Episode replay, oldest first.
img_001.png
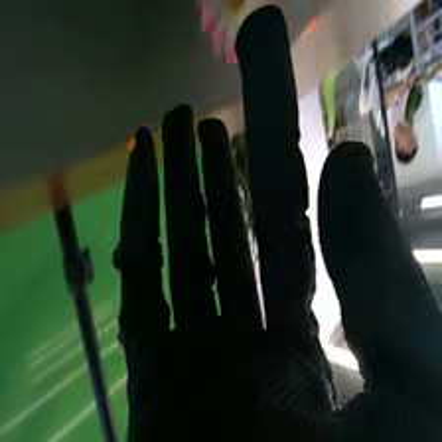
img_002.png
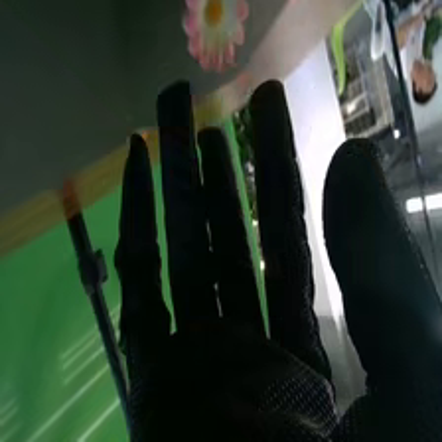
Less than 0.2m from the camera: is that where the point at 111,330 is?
No
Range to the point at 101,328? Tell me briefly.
The depth is 0.346m.
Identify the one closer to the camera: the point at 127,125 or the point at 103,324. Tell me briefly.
The point at 127,125, by the look of it.
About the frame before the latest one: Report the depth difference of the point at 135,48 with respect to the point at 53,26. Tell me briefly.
by 0.033m
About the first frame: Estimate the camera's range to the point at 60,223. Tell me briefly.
I'd estimate 0.320m.
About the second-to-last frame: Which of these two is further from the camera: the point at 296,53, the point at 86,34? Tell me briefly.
The point at 296,53 is further away.
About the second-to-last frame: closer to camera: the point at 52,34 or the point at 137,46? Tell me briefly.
That's the point at 52,34.
